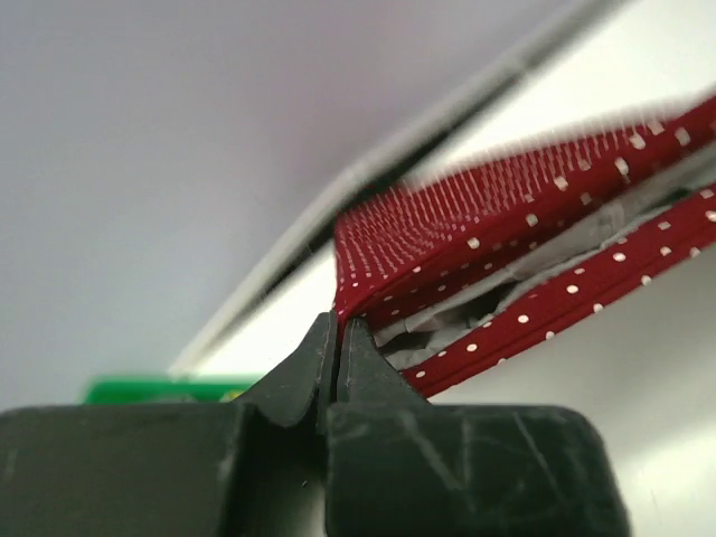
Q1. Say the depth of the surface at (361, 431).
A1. Roughly 3.3 cm.

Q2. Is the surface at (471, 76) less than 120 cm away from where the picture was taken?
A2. Yes.

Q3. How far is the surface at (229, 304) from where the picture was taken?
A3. Roughly 48.4 cm.

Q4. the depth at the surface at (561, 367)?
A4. Roughly 31.7 cm.

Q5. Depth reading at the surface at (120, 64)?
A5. Roughly 33.2 cm.

